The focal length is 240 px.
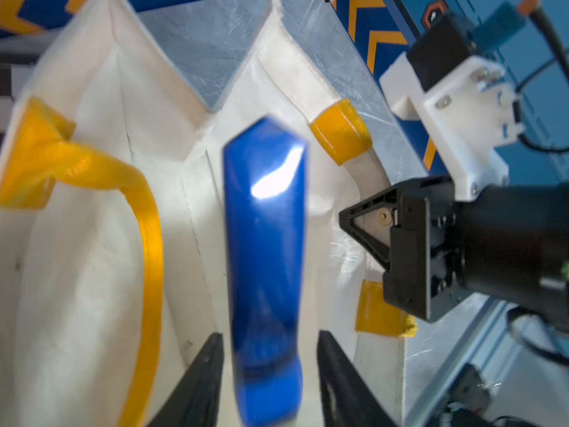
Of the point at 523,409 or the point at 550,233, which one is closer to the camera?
the point at 550,233

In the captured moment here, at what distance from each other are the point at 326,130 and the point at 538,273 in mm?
130

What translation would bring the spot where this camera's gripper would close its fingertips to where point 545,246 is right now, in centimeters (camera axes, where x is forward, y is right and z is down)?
(0.9, 11.3, -3.6)

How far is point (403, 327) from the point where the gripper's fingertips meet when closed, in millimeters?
109

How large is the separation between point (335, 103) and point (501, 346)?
1.967ft

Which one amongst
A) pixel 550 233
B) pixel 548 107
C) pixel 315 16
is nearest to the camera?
pixel 550 233

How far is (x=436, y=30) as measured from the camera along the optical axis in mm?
128

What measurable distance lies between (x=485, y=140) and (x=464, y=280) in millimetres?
71

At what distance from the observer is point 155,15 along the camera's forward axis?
1.147 ft

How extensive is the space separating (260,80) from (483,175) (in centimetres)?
14.9

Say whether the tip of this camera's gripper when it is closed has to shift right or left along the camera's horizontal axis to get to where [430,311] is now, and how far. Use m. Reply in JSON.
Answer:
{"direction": "right", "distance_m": 0.079}

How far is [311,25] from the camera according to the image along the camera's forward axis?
0.467 meters

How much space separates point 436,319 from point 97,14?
202 mm

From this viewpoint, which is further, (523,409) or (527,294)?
(523,409)

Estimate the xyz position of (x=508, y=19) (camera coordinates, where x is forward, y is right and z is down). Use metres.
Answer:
(0.112, 0.101, -0.082)

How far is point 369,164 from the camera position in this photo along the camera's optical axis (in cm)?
18.3

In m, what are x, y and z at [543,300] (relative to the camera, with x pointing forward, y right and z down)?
(0.109, 0.111, 0.035)

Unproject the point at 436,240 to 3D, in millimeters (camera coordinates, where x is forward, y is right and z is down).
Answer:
(128, 78, 13)

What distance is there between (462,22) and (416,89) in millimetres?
32

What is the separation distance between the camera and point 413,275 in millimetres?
128

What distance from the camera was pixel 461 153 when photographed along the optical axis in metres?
0.130

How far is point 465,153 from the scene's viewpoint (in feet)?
0.432

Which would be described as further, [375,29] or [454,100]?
[375,29]

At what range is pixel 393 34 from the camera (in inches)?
19.60

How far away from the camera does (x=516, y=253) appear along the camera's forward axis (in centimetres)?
11.2

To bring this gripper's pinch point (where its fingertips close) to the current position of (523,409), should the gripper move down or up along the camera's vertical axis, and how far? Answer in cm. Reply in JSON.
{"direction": "down", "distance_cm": 30.1}

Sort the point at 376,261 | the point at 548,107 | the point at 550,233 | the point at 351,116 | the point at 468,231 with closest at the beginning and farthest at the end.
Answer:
the point at 550,233 → the point at 468,231 → the point at 351,116 → the point at 376,261 → the point at 548,107
